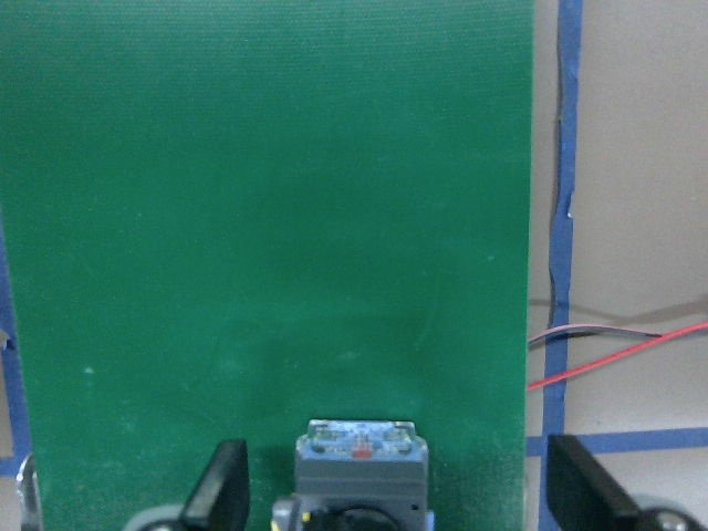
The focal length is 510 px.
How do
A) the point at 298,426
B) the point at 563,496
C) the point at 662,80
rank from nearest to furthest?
the point at 563,496, the point at 298,426, the point at 662,80

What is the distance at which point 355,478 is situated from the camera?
5.49 inches

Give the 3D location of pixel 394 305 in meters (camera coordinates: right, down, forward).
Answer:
(0.011, 0.012, 0.150)

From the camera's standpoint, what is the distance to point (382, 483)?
5.51 inches

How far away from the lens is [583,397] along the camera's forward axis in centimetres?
23.2

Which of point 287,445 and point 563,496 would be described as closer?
point 563,496

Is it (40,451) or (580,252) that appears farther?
(580,252)

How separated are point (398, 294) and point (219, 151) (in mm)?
64

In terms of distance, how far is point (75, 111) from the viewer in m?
0.14

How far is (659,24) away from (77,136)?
0.723ft

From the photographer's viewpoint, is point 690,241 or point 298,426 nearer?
point 298,426

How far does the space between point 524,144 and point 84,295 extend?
131mm

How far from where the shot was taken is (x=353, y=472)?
5.48 inches

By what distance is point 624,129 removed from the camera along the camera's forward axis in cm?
21.5

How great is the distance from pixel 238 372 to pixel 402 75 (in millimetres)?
96

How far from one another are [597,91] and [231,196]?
0.525 feet

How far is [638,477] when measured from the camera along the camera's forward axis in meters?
0.24

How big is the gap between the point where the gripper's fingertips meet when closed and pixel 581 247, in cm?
12.4

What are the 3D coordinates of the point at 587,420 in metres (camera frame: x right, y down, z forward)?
(0.105, 0.071, 0.234)

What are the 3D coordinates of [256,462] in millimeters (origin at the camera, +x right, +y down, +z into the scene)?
(-30, 60, 155)

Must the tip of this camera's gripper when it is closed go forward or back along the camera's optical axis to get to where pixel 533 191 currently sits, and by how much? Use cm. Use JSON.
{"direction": "forward", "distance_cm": 5.9}

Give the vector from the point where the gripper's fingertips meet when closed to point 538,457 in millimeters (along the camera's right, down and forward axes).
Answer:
(72, 31, 76)

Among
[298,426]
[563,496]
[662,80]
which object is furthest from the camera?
[662,80]

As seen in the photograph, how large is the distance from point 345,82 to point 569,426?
0.18 metres

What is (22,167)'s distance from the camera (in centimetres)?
13.9

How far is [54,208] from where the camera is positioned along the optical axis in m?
0.14

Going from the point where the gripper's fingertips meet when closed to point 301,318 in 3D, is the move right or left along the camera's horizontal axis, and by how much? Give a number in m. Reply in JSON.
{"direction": "left", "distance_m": 0.028}
